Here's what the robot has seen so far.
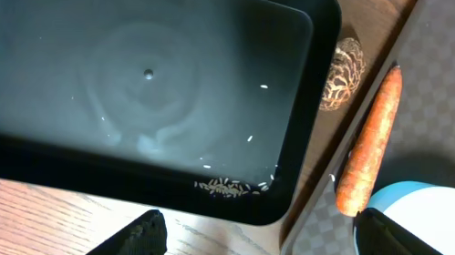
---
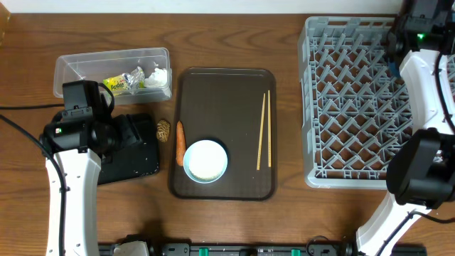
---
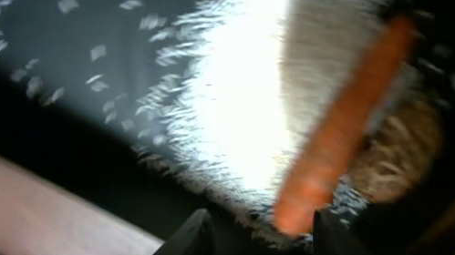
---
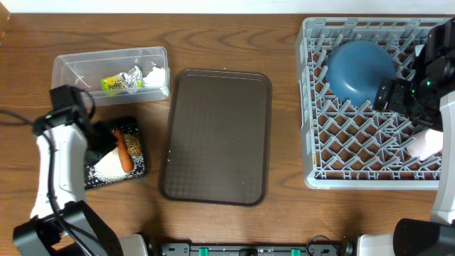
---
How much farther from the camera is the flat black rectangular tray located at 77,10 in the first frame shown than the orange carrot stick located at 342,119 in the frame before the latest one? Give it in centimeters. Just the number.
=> 6.3
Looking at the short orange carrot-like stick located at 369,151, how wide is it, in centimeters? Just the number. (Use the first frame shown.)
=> 2.4
